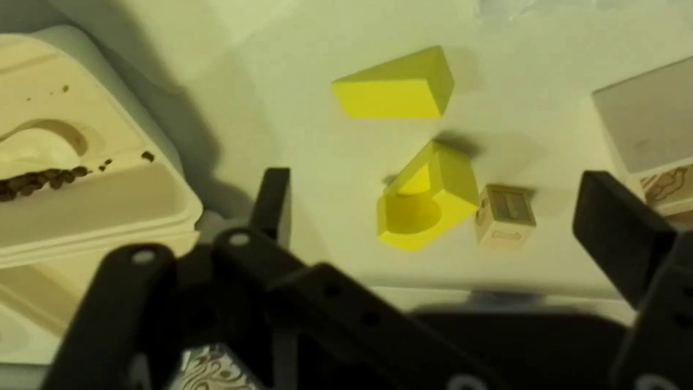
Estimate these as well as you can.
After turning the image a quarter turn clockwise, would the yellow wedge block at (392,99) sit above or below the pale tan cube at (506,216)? above
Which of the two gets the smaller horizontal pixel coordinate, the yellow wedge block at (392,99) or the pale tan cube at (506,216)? the yellow wedge block
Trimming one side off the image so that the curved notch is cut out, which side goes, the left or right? right
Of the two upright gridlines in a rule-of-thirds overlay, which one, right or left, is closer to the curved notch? right
